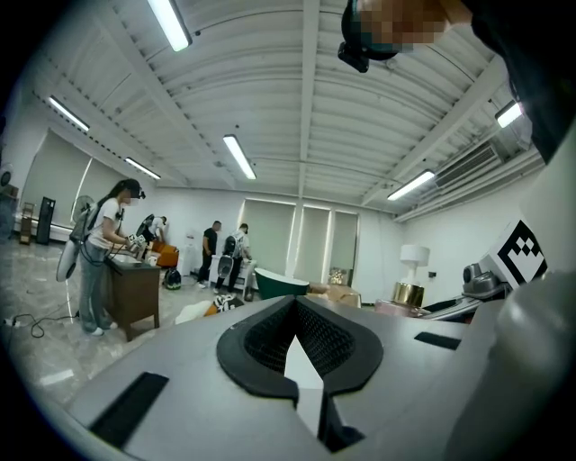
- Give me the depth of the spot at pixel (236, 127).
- It's roughly 1650 mm from the lens.
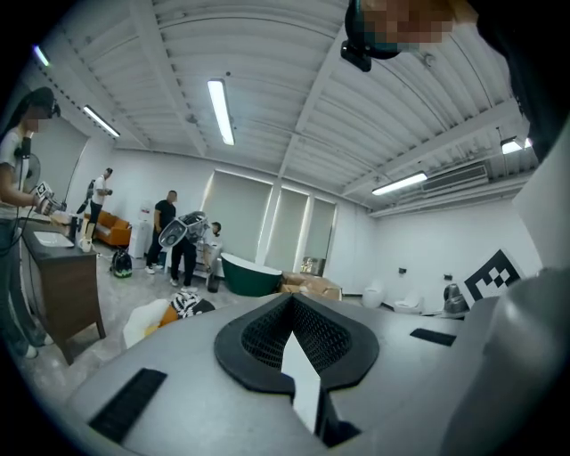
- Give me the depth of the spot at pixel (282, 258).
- It's roughly 3090 mm from the lens.
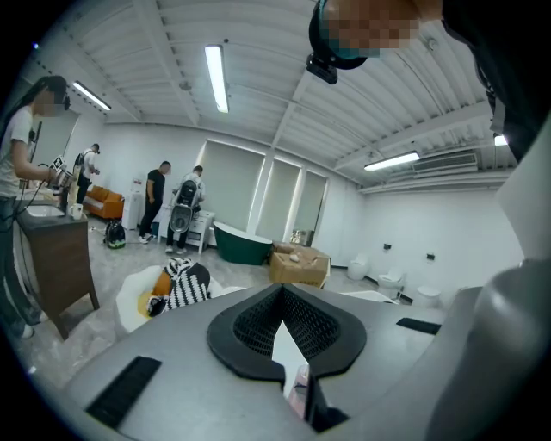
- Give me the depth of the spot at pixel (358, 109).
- It's roughly 1317 mm from the lens.
